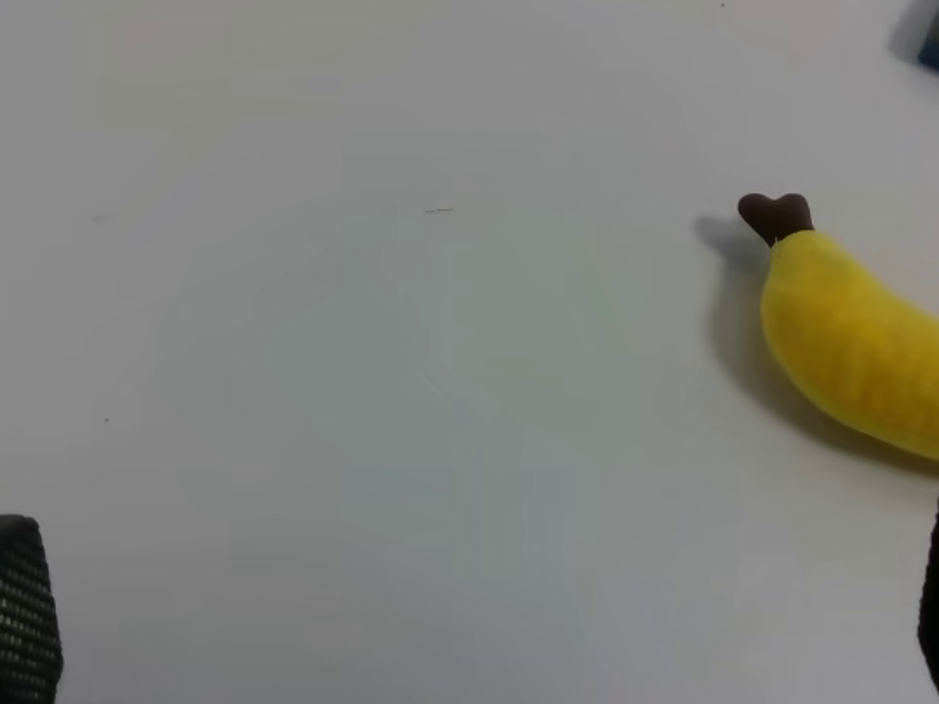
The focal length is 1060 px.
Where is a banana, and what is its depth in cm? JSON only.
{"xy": [918, 380], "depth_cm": 37.1}
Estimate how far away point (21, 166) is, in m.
0.474
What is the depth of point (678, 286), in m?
0.443
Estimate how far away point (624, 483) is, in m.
0.394
